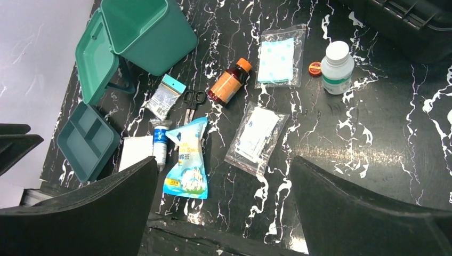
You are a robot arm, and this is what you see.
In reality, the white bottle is 4 cm wide.
